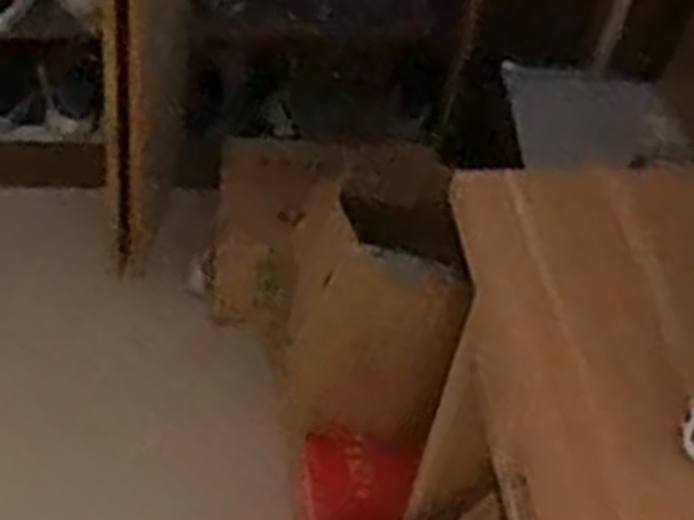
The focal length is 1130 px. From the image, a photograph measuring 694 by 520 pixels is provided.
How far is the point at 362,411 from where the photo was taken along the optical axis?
1492mm

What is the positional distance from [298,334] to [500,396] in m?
0.490

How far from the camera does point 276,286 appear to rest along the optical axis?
1.548m

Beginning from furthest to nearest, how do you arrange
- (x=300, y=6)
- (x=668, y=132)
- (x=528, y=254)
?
(x=300, y=6)
(x=668, y=132)
(x=528, y=254)

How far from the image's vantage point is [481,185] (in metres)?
1.144

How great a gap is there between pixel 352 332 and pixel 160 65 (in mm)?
706

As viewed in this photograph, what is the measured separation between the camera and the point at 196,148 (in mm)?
2041

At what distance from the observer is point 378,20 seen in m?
1.994

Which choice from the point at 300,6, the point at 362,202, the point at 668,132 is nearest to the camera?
the point at 362,202

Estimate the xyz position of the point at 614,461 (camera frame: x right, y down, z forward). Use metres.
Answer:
(0.205, 0.157, 0.895)

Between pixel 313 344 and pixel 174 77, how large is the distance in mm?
679

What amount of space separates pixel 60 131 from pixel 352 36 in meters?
0.549

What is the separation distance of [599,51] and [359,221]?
75.4 cm

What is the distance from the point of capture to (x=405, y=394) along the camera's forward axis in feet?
4.830

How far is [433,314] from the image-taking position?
1.433 metres

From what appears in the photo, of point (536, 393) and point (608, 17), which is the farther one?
point (608, 17)

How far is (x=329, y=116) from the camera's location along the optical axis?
208.6 cm

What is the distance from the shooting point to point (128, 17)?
59.15 inches

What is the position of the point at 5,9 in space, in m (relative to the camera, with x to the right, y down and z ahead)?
(-0.568, -0.417, 1.861)

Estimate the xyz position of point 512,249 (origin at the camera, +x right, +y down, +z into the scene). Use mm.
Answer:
(153, -8, 1101)

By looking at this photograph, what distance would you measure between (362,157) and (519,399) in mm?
498

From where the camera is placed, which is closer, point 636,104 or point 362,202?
point 362,202
